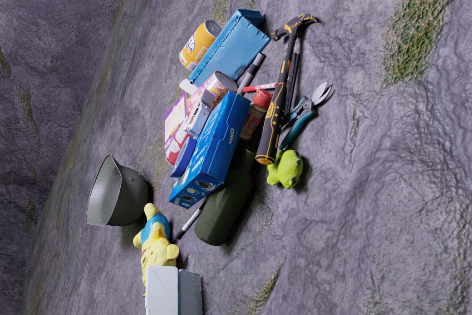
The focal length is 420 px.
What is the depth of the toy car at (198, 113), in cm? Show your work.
Edge pixels: (212, 93), (188, 134)
Physical size parallel to the image plane: about 10.6 cm
Apparent size = sqrt((212 - 188)^2 + (134 - 93)^2) = 48 px
Depth = focal length * physical size / apparent size = 420 * 10.6 / 48 = 92.8 cm
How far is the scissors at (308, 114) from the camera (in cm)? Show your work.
Edge pixels: (332, 86), (279, 148)
Physical size parallel to the image plane: about 14.9 cm
Apparent size = sqrt((332 - 279)^2 + (148 - 86)^2) = 82 px
Depth = focal length * physical size / apparent size = 420 * 14.9 / 82 = 76.3 cm
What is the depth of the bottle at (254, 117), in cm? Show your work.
Edge pixels: (265, 89), (246, 139)
Physical size parallel to the image plane: about 11.2 cm
Apparent size = sqrt((265 - 246)^2 + (139 - 89)^2) = 53 px
Depth = focal length * physical size / apparent size = 420 * 11.2 / 53 = 88.8 cm
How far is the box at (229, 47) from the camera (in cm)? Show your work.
Edge pixels: (253, 10), (198, 86)
Physical size parallel to the image plane: about 23.0 cm
Apparent size = sqrt((253 - 198)^2 + (86 - 10)^2) = 94 px
Depth = focal length * physical size / apparent size = 420 * 23.0 / 94 = 102.8 cm
